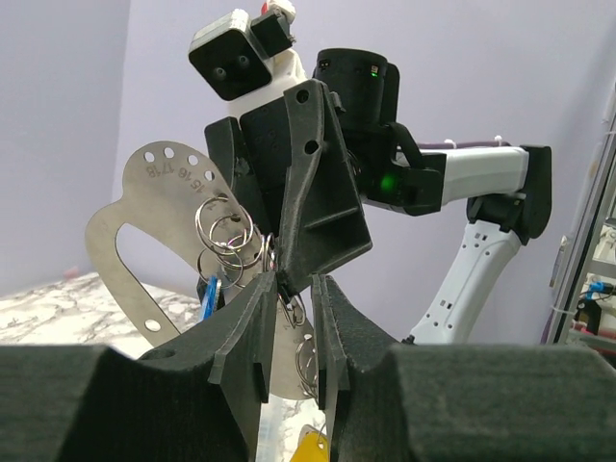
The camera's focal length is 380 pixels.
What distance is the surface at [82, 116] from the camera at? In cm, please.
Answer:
81.4 cm
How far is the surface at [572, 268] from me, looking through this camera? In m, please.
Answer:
0.692 m
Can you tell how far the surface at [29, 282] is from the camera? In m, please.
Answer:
0.784 m
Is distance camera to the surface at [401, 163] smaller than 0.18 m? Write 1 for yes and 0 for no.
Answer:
0
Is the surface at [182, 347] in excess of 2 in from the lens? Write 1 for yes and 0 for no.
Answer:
1
